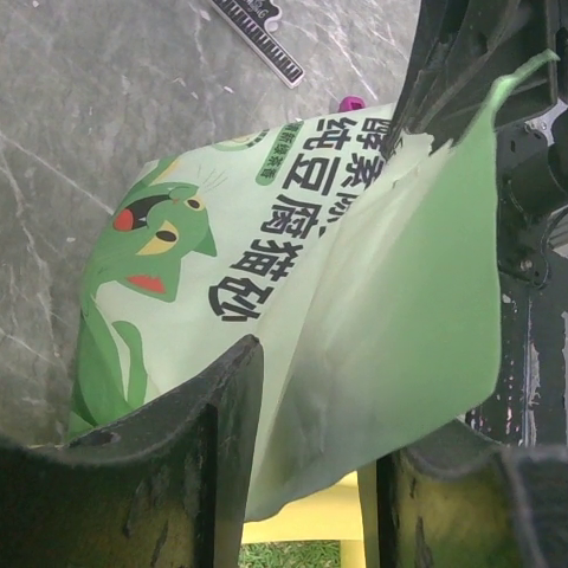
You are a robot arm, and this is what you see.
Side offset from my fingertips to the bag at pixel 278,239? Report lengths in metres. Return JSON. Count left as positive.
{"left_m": 0.019}
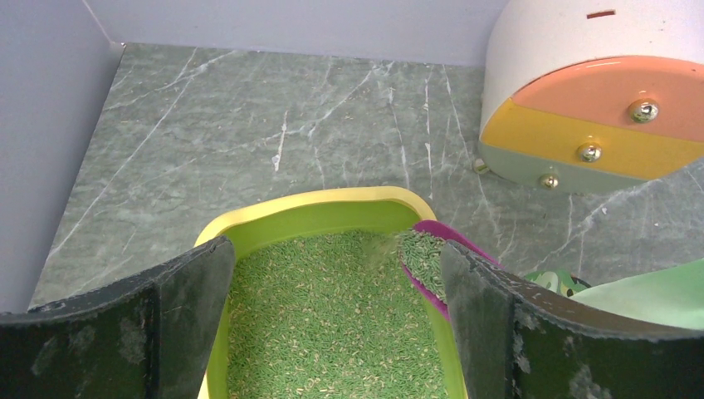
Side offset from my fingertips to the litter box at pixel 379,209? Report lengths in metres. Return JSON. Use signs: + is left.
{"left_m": -0.036}
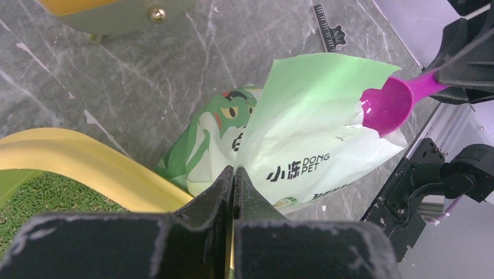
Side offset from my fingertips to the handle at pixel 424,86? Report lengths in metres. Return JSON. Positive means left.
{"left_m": -0.182}
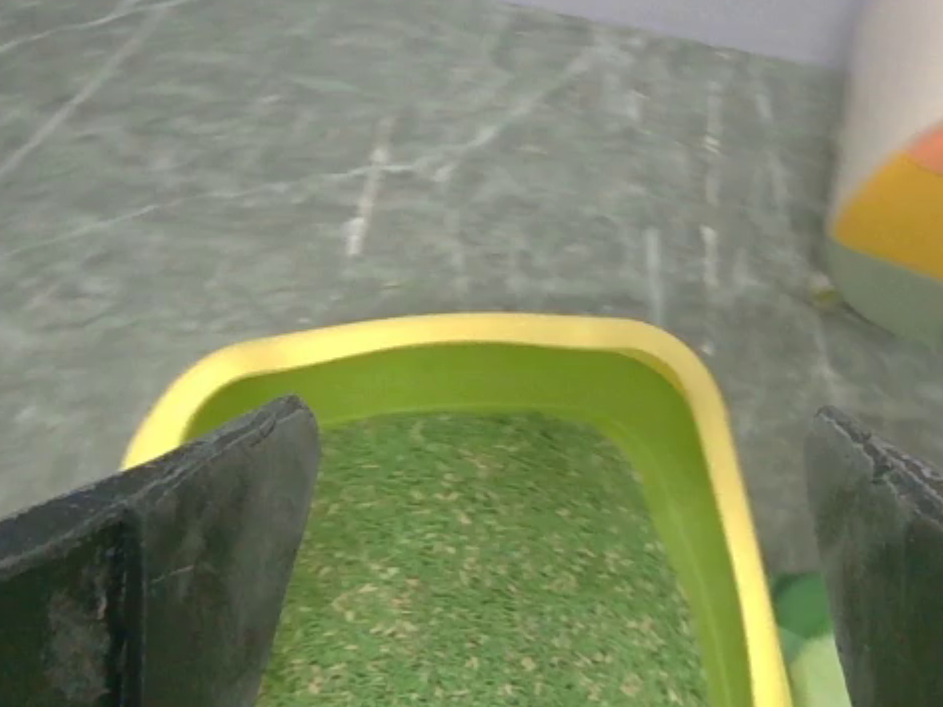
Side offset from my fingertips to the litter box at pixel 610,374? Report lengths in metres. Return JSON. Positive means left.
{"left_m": -0.013}
